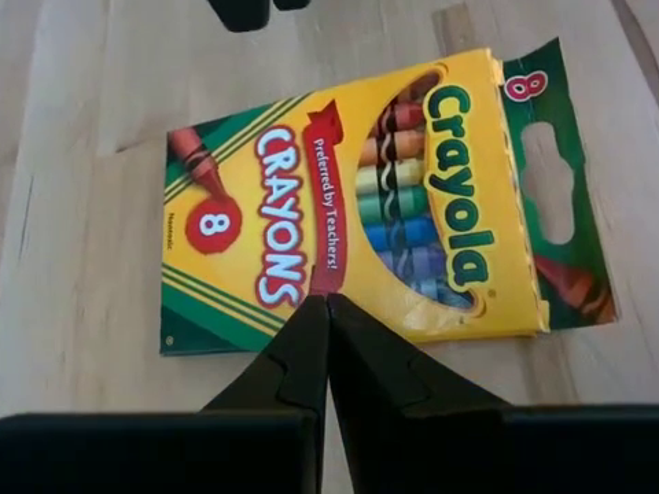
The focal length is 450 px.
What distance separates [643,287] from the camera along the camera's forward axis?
0.305ft

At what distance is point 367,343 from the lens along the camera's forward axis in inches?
3.23

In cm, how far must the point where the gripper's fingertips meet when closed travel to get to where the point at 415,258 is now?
2.6

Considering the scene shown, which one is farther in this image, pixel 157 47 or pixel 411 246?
pixel 157 47

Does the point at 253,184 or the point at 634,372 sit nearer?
the point at 634,372

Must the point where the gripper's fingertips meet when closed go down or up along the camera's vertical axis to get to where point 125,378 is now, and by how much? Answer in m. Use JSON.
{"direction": "down", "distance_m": 0.019}

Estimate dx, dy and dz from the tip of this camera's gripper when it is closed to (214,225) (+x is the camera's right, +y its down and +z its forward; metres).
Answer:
(-0.031, -0.024, 0.005)

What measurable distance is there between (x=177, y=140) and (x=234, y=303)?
52 millimetres

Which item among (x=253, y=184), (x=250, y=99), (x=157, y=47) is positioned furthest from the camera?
(x=157, y=47)

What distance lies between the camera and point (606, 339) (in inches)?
3.66

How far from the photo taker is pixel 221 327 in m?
0.107

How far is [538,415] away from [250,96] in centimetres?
12.0

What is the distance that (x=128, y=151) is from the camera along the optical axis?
0.474 feet

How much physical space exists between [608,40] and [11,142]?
20.0 centimetres

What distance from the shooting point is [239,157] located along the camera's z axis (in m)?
0.117

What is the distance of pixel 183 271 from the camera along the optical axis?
0.114 metres

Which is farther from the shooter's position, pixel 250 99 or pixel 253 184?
pixel 250 99

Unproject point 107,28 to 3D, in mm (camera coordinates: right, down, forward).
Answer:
(-87, -86, 168)

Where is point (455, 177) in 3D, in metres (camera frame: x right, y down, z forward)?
(0.027, -0.015, 0.100)

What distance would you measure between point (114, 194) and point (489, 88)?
11.4 centimetres

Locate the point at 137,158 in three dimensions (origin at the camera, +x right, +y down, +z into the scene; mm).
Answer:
(-63, -29, 142)

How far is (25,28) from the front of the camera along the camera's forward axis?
18.7cm

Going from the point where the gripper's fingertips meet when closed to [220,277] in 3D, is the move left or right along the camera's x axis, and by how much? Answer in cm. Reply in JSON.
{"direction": "left", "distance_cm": 2.9}

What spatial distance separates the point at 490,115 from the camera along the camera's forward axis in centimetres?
10.2

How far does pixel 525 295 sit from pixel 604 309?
15mm

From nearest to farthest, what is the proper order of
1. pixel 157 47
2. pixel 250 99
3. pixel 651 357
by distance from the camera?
pixel 651 357 → pixel 250 99 → pixel 157 47

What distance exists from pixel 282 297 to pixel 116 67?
118mm
